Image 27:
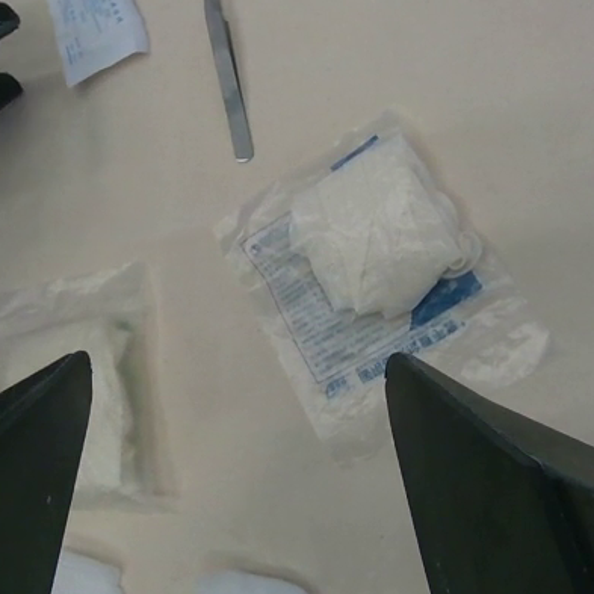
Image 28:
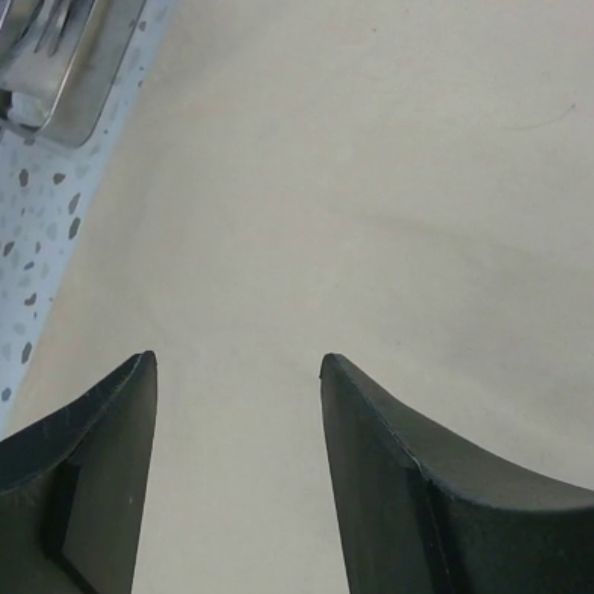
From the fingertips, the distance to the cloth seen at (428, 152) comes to 0.210 m.
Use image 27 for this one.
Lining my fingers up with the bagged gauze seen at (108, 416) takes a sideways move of 0.063 m to the left.
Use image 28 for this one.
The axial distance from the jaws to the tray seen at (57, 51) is 0.397 m.
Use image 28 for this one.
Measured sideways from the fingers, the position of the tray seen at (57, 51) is 0.156 m to the left.
